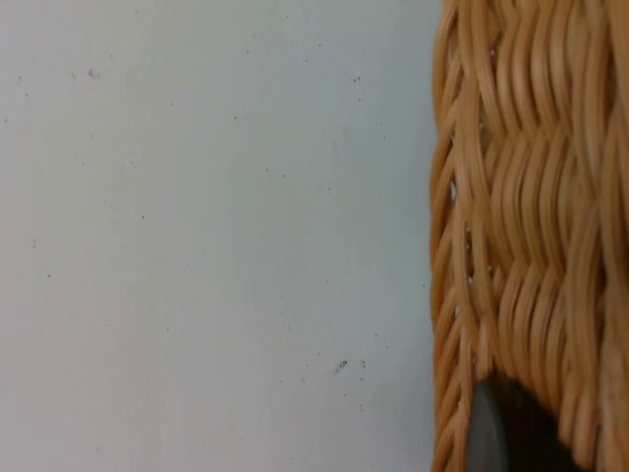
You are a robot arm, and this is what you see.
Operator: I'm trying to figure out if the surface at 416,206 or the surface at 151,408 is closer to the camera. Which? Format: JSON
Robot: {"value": "surface at 151,408"}
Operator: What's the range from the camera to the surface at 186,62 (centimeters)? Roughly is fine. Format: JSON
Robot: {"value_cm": 22}
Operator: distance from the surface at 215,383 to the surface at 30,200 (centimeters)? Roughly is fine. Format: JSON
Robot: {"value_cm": 9}
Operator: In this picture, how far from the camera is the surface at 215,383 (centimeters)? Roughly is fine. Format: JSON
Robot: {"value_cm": 23}
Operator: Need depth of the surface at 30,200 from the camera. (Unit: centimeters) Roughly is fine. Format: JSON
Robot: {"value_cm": 19}
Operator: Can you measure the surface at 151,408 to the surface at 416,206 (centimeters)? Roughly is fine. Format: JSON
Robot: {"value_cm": 15}
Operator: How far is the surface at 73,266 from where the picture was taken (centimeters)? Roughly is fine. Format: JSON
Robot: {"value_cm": 20}
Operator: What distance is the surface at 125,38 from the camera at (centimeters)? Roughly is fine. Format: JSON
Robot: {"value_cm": 21}
